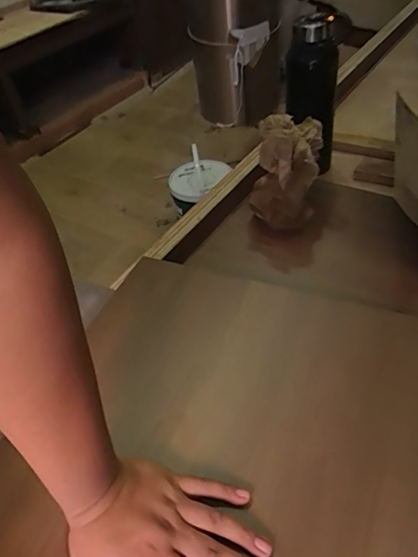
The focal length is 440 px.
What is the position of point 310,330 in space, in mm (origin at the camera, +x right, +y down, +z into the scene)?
(125, 65, 552)

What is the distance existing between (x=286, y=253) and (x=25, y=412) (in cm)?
48.9

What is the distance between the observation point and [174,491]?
39.2cm

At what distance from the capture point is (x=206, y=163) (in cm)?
125.8

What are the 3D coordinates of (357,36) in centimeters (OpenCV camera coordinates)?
(68.5, -111.7, 204.7)

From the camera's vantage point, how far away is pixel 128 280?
0.662m

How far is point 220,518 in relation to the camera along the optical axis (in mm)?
375

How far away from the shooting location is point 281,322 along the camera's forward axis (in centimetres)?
56.8

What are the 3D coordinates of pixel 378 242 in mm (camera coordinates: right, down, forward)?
(258, -55, 680)

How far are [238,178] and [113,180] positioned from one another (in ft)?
3.343

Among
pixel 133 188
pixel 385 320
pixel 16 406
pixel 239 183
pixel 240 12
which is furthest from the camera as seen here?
pixel 240 12

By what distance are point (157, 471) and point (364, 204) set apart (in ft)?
1.819

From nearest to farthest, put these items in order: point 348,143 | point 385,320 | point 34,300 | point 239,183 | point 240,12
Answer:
1. point 34,300
2. point 385,320
3. point 239,183
4. point 348,143
5. point 240,12

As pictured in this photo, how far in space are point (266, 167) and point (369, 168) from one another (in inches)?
9.60

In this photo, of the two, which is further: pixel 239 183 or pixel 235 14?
pixel 235 14

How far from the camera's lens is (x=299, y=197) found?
0.660 meters

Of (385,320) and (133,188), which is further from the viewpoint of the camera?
(133,188)

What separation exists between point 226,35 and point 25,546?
194.6 centimetres

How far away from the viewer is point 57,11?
6.617 ft

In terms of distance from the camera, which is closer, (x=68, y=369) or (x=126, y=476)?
(x=68, y=369)

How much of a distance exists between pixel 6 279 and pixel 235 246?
50.6cm

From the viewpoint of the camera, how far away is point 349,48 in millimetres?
2139

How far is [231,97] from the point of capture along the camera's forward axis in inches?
76.37
